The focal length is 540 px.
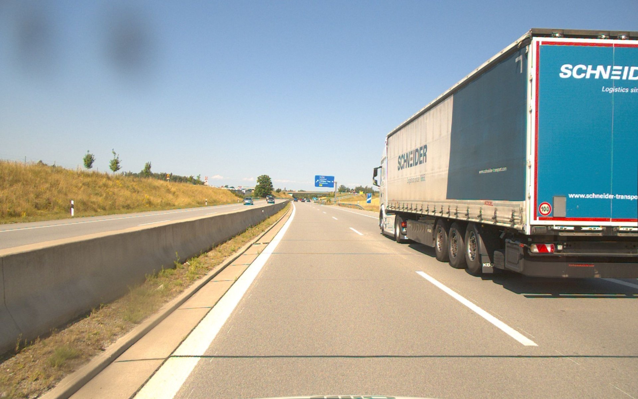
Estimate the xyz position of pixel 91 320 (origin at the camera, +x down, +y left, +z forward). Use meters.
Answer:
(1.42, 2.78, 6.42)

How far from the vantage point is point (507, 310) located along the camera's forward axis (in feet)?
24.7

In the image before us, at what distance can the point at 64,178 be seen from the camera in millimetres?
49444

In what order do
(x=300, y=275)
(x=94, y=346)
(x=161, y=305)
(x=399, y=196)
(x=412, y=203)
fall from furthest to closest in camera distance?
(x=399, y=196) > (x=412, y=203) > (x=300, y=275) > (x=161, y=305) > (x=94, y=346)

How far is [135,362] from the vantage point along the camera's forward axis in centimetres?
521

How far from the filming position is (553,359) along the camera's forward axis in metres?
5.17

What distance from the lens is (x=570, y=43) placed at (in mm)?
7052

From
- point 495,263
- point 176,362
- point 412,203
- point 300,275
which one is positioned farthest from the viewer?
point 412,203

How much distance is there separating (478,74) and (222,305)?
649 cm

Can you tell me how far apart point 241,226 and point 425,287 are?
14084mm

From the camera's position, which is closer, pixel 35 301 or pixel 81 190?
pixel 35 301

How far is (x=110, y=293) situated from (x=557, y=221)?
6195 millimetres

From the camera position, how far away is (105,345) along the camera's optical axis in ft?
18.0

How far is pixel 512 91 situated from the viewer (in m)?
8.94

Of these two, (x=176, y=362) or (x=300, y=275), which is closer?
(x=176, y=362)

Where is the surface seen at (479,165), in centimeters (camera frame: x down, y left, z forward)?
(-58, -306, 1058)

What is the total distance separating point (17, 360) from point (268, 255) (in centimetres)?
990

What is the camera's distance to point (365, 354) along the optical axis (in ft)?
17.6

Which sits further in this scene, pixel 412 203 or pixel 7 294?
pixel 412 203

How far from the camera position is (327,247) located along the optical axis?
17215 mm

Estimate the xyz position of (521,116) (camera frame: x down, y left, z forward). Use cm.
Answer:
(-120, -313, 851)

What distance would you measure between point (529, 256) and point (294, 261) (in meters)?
6.09

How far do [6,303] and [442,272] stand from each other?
829 centimetres
